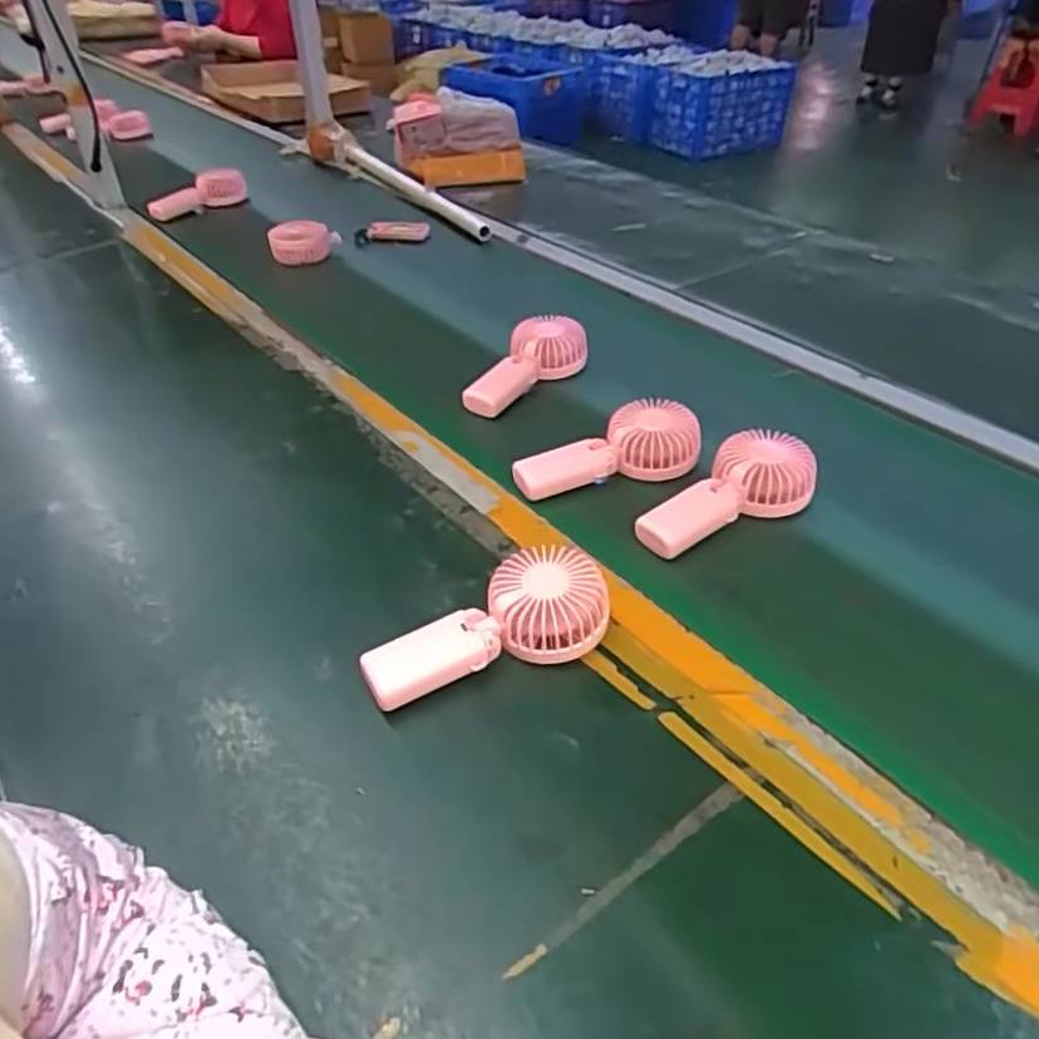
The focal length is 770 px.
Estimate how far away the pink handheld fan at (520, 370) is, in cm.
87.2
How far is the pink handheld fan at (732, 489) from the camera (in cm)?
69.0
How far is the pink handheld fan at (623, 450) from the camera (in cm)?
72.6
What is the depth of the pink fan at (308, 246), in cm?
116.2
